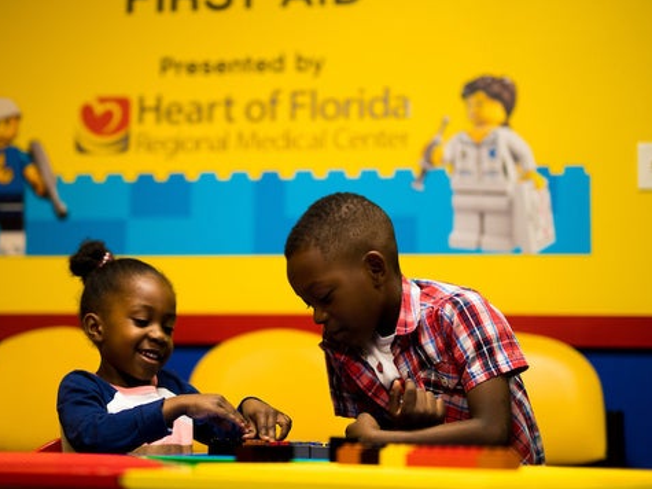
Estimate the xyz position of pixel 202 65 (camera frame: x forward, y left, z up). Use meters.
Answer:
(3.65, 0.41, 0.59)

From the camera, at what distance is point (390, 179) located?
3.50 m

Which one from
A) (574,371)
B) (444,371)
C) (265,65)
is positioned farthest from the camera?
(265,65)

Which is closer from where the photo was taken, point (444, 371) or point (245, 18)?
point (444, 371)

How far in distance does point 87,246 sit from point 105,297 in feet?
0.66

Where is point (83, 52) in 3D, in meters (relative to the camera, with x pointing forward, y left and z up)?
(3.71, 0.82, 0.65)

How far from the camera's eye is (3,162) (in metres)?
3.67

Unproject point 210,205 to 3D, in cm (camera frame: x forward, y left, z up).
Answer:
(357, 37, 13)

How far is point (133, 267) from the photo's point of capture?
257 centimetres

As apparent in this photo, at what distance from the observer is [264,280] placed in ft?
11.5

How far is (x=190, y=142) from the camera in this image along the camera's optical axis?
3.61 meters

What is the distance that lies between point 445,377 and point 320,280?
313 mm

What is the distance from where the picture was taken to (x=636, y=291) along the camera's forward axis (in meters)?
3.37

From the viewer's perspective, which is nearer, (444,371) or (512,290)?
(444,371)

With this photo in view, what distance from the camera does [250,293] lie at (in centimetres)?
351

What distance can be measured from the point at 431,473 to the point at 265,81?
2534mm

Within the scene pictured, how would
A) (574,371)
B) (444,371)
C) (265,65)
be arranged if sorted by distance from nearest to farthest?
(444,371) < (574,371) < (265,65)

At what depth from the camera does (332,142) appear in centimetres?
355

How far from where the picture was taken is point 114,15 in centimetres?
372

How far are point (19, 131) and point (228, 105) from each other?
28.4 inches

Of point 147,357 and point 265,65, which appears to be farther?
point 265,65

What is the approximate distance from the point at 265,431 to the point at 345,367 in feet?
1.04

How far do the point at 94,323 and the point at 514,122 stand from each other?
1.55 metres
